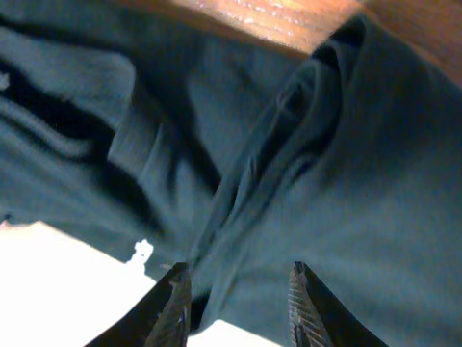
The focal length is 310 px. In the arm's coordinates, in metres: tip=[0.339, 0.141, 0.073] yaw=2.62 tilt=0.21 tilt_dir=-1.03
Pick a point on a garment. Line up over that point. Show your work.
Garment: at (191, 143)
Where the gripper would land: (267, 192)
Gap right in the image ≈ -0.044 m
Gap up in the image ≈ 0.023 m
Image right, in the arm's axes = (cos(yaw), sin(yaw)) = (cos(2.62), sin(2.62)) = (-0.867, 0.498)
Image up, in the arm's axes = (-sin(yaw), cos(yaw)) = (-0.498, -0.867)
Move = gap right × image right + gap up × image up = -0.044 × (-0.867, 0.498) + 0.023 × (-0.498, -0.867) = (0.027, -0.042) m
New position = tip + move = (0.339, 0.141) + (0.027, -0.042) = (0.366, 0.099) m
Distance to move = √(0.027² + (-0.042)²) = 0.050 m
Lined up before the move (within 0.02 m)? 0.050 ≥ 0.02, so no
